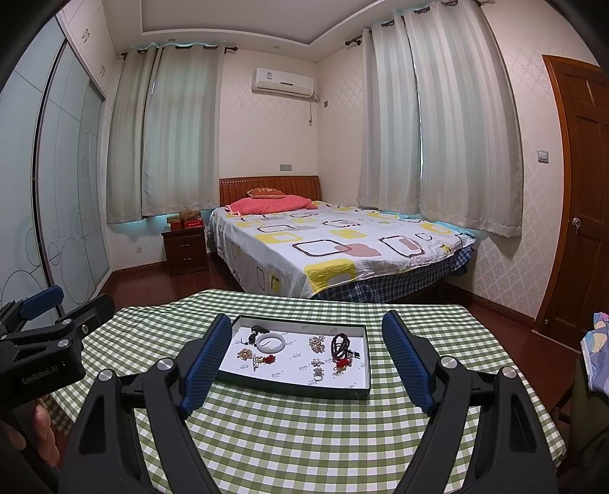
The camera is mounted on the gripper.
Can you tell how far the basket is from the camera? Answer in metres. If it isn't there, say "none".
none
If you measured straight from the spot at pixel 442,89 to the tray seen at 297,385 with a ruler, what would you get? Answer in metres. If it isn't there, say "none".
That's roughly 2.16 metres.
The spot at pixel 225,340 from the spot at pixel 125,246, distance? Answer in metres.
Close to 2.85 metres.
